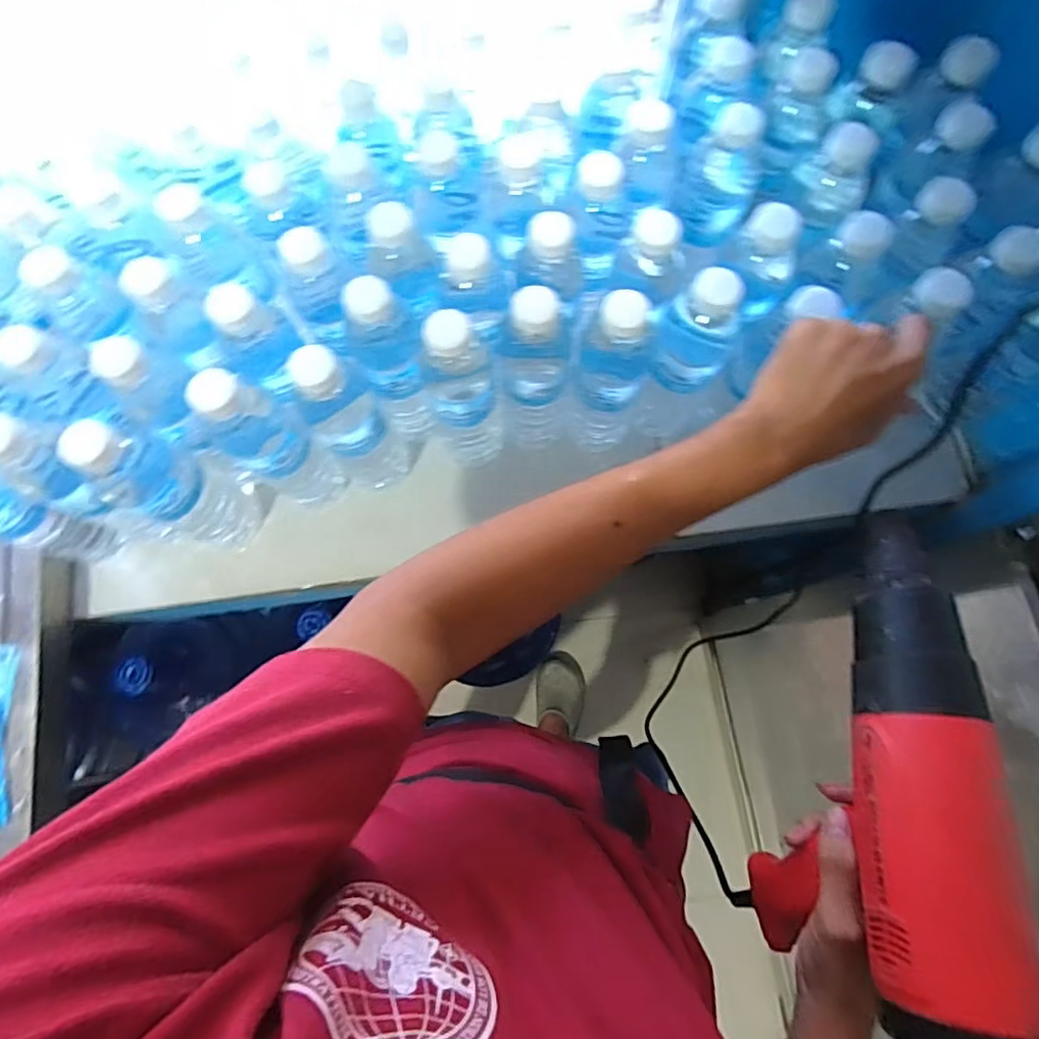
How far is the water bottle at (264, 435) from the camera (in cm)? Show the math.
Edges: (190, 380), (337, 493)
Actual size ≈ 15.4 cm
Size in pixels = √((337 - 190)² + (493 - 380)²) = 185 px
Focal length ≈ 600 px
Distance from the camera = focal length × actual size / size in pixels = 600 × 15.4 / 185 = 49.9 cm
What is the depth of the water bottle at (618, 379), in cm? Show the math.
Edges: (627, 289), (596, 450)
Actual size ≈ 14.0 cm
Size in pixels = √((627 - 596)² + (450 - 289)²) = 164 px
Distance from the camera = focal length × actual size / size in pixels = 600 × 14.0 / 164 = 51.2 cm
